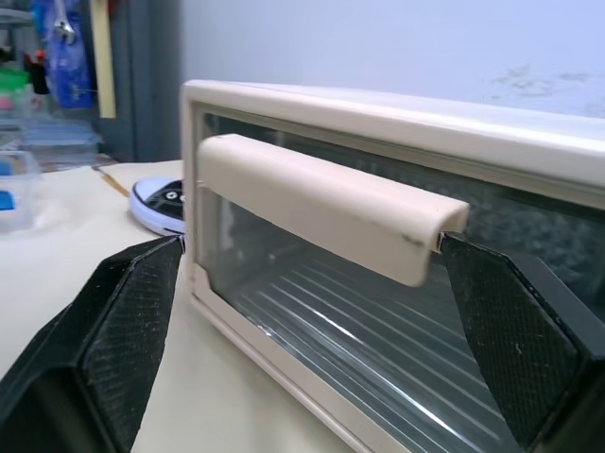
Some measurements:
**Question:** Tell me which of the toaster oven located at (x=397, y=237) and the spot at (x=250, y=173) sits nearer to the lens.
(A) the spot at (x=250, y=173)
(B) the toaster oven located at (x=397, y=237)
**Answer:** B

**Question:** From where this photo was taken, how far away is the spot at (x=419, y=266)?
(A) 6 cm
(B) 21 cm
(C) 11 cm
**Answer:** C

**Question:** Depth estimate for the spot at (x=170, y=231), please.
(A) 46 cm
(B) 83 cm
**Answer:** A

